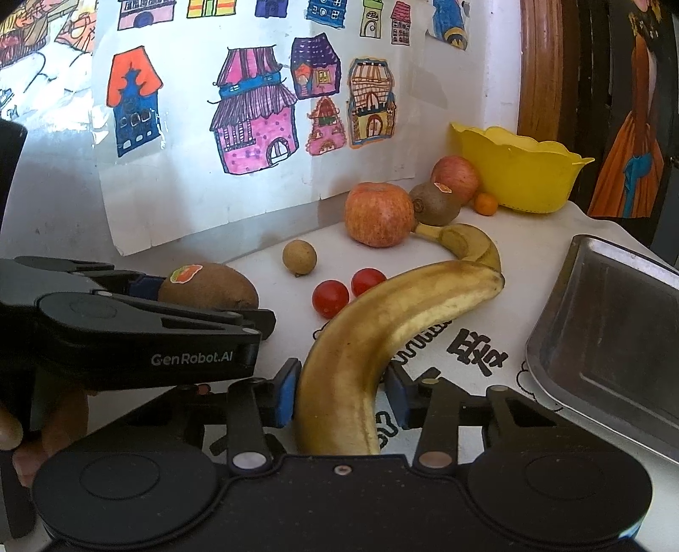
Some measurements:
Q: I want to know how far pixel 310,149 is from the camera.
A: 27.1 centimetres.
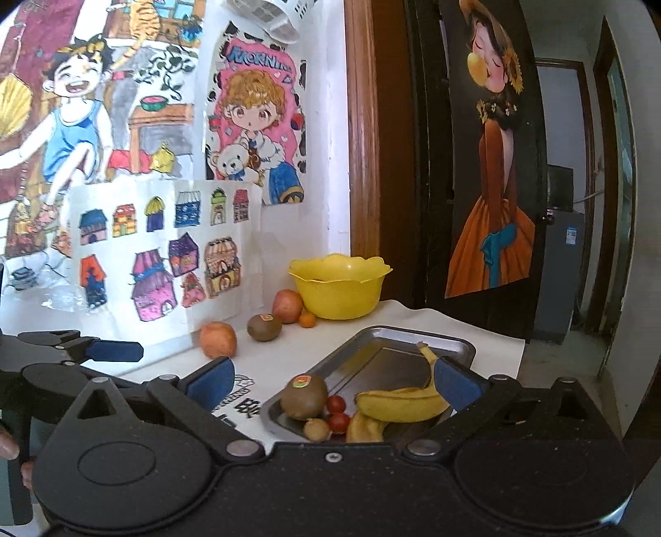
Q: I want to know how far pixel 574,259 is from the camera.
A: 144.3 centimetres.
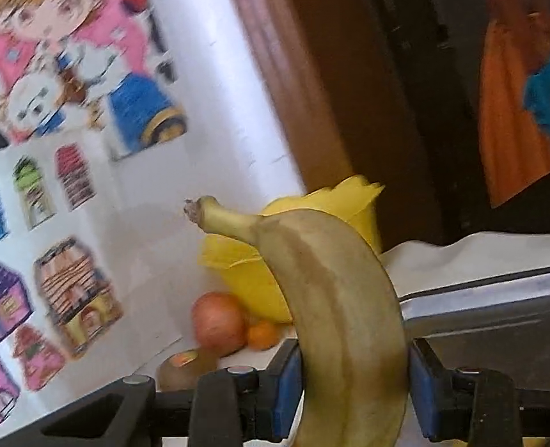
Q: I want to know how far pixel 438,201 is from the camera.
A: 78.2 centimetres.
